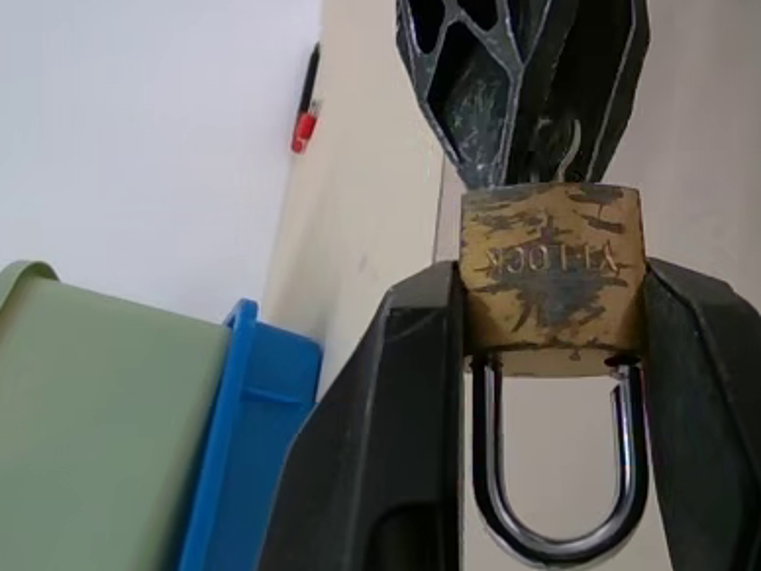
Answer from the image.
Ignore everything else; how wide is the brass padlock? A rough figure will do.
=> about 21 mm
